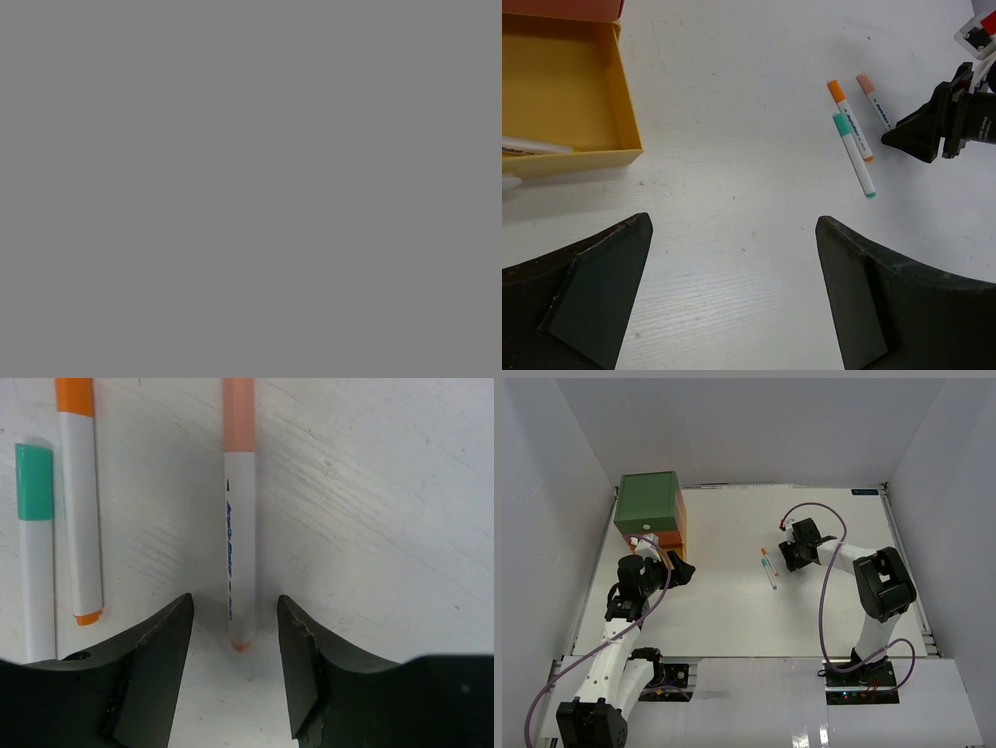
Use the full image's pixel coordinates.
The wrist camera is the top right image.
[request] Hey, which is nearer the camera, pixel (925, 84) or pixel (961, 51)?
[reply] pixel (925, 84)
[request] Let me know the depth of the open yellow drawer at (630, 108). (in centimetres)
[reply] 23
[request] how far apart pixel (961, 51) and the open yellow drawer at (630, 108)
(in centimetres)
[reply] 70
[request] Does the camera see pixel (637, 49) at a greater distance than pixel (917, 23)? True or false?
[reply] false
[request] At what distance from the camera does pixel (857, 136) appear in centimetres?
[reply] 42
[request] Give me the depth of pixel (979, 45). (in centimetres)
[reply] 32
